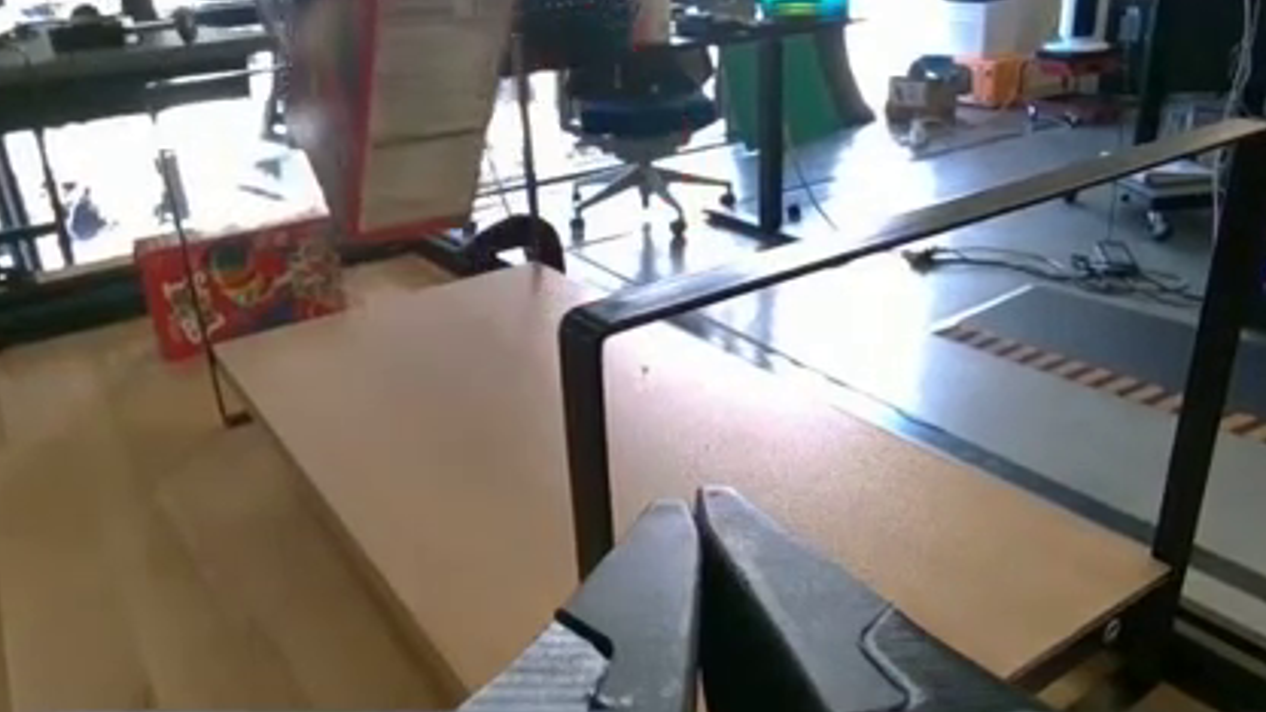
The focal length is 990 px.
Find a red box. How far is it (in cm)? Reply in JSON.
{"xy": [263, 269], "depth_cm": 63.5}
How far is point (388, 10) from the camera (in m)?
0.241
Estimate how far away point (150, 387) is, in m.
0.588
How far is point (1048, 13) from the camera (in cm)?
522.3
